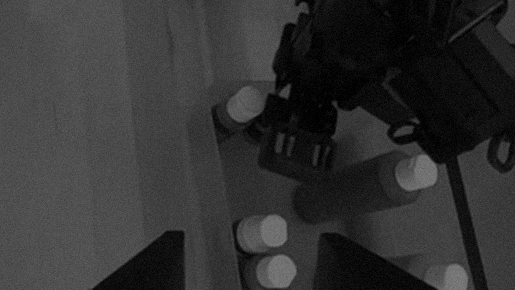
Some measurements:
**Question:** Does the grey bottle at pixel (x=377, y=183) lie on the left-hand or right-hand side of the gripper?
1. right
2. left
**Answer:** 1

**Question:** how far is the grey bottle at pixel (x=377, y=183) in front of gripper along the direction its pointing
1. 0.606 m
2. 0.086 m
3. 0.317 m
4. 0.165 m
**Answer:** 3

